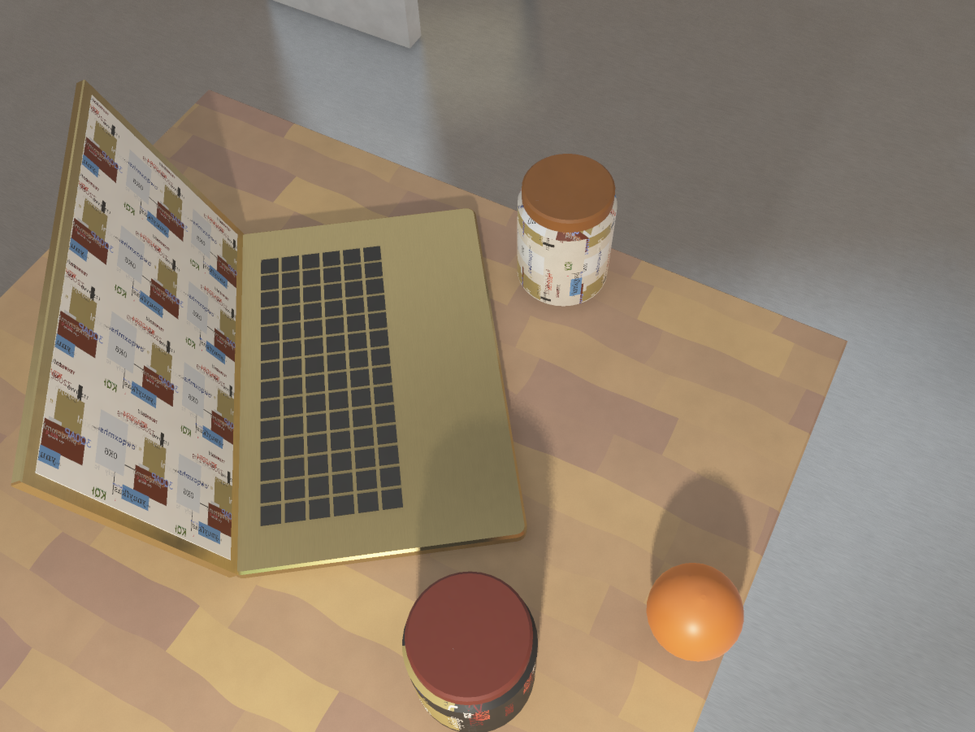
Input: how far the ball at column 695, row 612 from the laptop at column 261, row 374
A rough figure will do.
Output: The 3D distance between the ball at column 695, row 612 and the laptop at column 261, row 374 comes to 16 inches.
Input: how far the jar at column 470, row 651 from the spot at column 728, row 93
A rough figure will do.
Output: The 3D distance between the jar at column 470, row 651 and the spot at column 728, row 93 comes to 66 inches.
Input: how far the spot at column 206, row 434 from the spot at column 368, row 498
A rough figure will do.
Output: The 3D distance between the spot at column 206, row 434 and the spot at column 368, row 498 comes to 5 inches.
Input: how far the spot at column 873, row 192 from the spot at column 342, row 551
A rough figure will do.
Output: The 3D distance between the spot at column 873, row 192 and the spot at column 342, row 551 comes to 59 inches.
